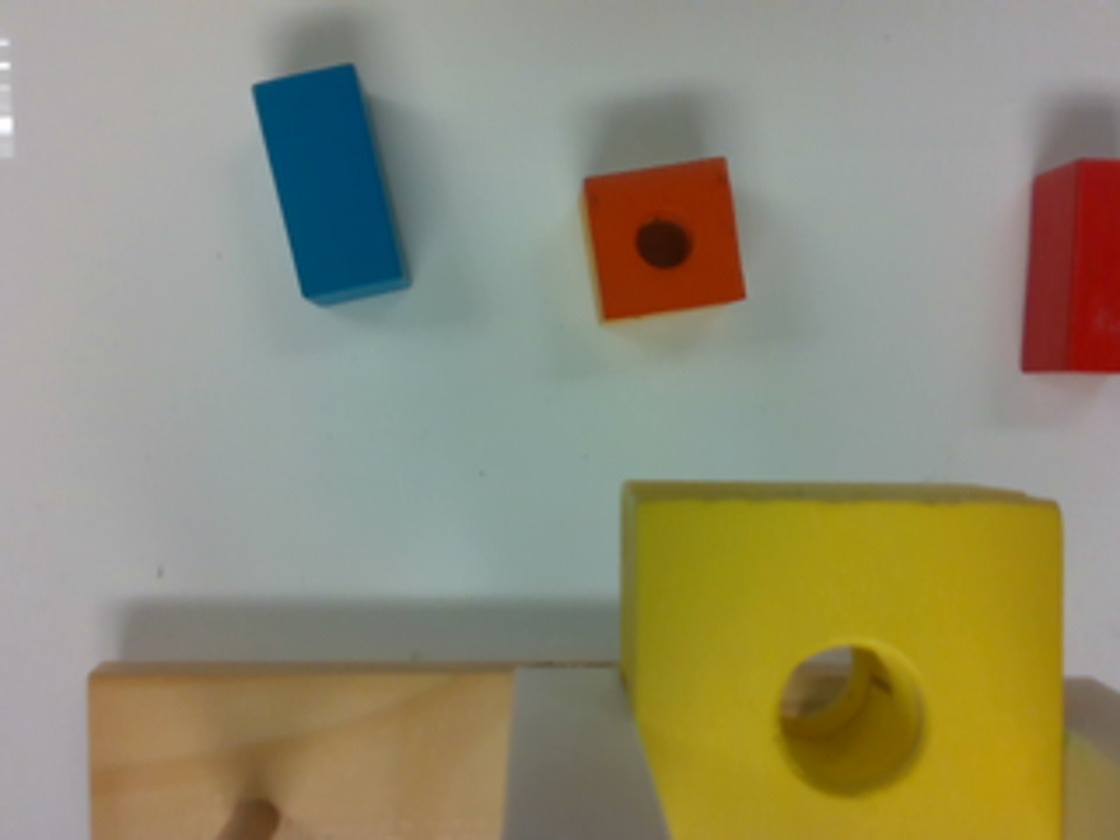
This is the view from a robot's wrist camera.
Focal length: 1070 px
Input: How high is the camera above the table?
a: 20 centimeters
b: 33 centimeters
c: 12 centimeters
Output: b
